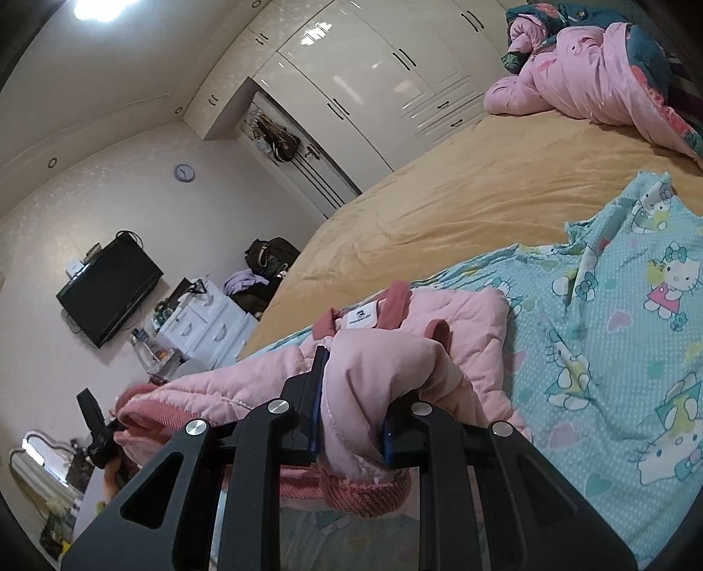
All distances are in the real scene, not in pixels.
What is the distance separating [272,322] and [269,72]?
2468mm

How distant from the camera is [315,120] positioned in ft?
7.291

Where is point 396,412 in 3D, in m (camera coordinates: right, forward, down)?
(0.015, 0.080, 0.040)

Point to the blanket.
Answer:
(615,352)

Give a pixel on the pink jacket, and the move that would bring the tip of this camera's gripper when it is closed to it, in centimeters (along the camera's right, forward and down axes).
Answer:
(462,316), offset (15.0, 21.4, 0.1)

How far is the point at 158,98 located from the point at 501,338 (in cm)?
324.6

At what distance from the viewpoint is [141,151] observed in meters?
1.826

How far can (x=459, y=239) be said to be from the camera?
1.812 feet

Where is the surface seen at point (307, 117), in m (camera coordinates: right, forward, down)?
(-0.414, 2.213, -1.664)

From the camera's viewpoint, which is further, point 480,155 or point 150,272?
point 150,272

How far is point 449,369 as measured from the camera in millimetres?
99

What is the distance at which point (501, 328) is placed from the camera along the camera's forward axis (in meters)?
0.294

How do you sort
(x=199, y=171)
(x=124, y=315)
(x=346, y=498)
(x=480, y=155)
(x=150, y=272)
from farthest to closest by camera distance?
(x=199, y=171), (x=150, y=272), (x=124, y=315), (x=480, y=155), (x=346, y=498)

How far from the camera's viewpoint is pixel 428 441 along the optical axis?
0.212 ft

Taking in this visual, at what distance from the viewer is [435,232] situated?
0.650 meters

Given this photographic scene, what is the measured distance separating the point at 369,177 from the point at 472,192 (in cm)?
202.9

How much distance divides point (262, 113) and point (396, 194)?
95.11 inches

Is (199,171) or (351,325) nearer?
(351,325)

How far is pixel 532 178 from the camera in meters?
0.501

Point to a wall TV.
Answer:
(110, 294)
